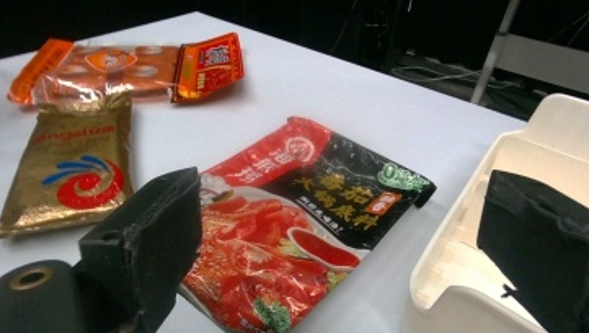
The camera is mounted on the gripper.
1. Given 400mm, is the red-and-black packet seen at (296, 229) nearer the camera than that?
Yes.
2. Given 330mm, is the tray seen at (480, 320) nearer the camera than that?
Yes.
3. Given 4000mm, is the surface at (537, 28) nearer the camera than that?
Yes.
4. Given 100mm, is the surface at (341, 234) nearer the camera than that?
No.
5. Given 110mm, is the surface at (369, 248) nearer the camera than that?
No.
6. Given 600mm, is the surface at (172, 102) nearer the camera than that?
Yes.
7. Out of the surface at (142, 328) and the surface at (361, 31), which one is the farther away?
The surface at (361, 31).
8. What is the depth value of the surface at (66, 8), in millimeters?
Around 1090mm.
